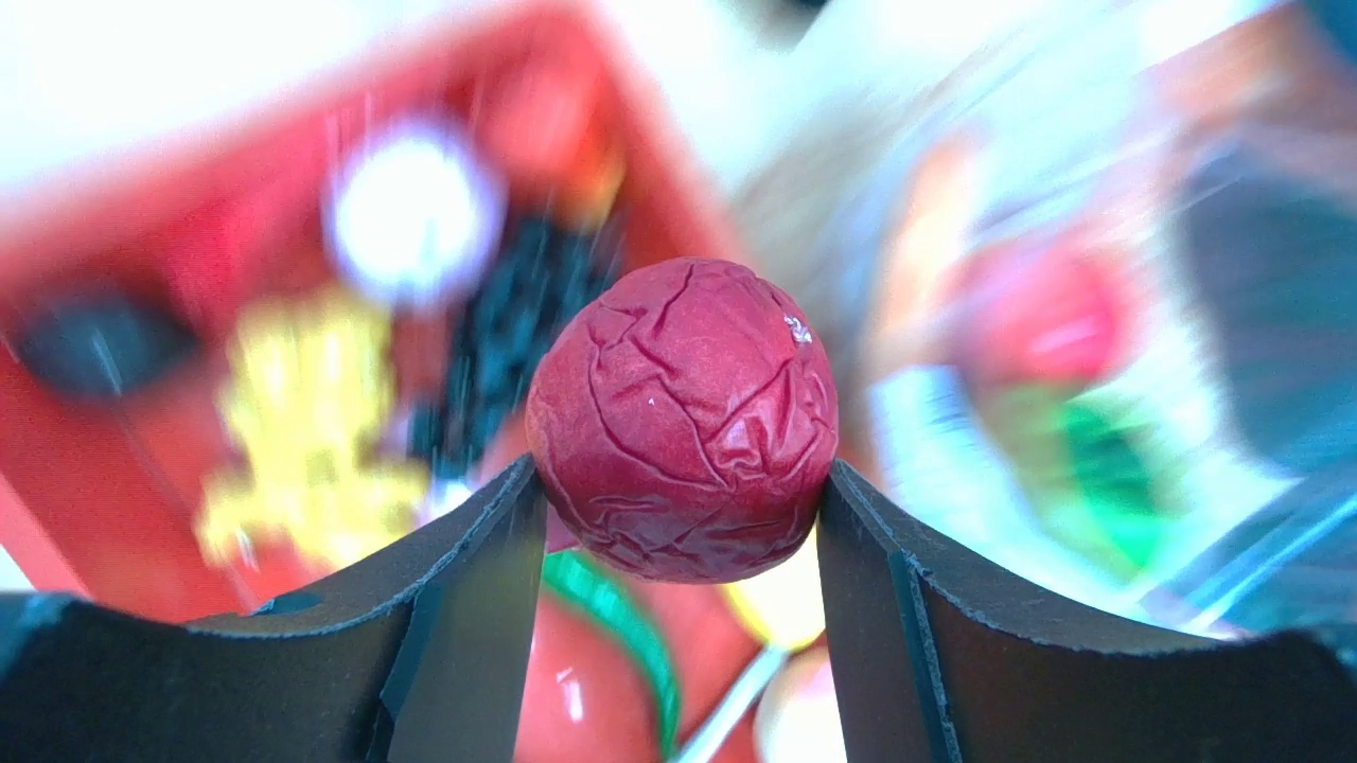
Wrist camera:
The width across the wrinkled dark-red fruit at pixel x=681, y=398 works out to 5.8 cm.
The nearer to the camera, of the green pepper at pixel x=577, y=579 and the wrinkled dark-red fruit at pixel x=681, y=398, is the wrinkled dark-red fruit.
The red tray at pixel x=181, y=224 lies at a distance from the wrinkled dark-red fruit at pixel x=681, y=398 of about 27.0 cm.
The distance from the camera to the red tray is 27.7 cm.
